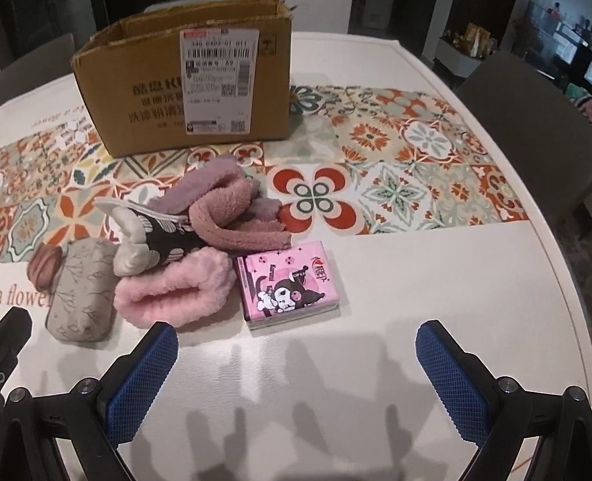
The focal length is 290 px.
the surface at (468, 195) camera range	30.5 cm
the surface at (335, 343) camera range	21.2 cm
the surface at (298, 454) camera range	16.5 cm
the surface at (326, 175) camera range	30.5 cm
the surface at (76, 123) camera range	36.5 cm
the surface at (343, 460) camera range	16.3 cm
